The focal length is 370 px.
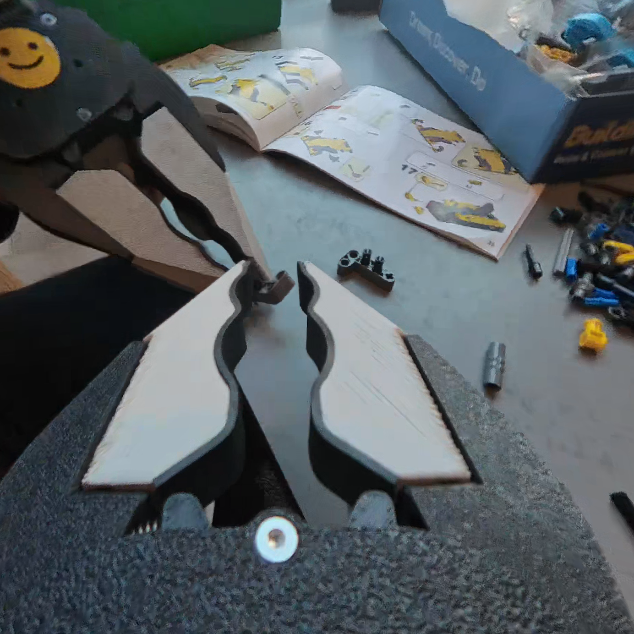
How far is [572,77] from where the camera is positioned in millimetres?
235

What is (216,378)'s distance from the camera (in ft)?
0.268

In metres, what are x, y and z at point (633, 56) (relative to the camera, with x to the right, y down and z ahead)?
(0.230, -0.194, 0.293)

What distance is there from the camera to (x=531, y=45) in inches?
9.40

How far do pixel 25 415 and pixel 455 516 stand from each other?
0.303 m

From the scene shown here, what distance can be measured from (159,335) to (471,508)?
0.253 feet

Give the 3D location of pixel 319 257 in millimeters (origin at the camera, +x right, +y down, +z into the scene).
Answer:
(-1, -36, 220)

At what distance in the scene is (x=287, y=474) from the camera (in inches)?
5.93

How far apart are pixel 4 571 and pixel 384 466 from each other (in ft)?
0.194

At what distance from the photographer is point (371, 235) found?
0.766 ft

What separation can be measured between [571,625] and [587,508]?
12.8 cm

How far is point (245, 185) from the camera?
25.4cm

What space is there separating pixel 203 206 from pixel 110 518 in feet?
0.464

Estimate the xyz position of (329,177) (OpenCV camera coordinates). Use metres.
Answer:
(0.007, -0.101, 0.265)

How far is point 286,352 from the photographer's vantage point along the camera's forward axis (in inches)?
7.15

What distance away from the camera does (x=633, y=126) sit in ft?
0.809

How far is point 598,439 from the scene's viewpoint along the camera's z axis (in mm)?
172
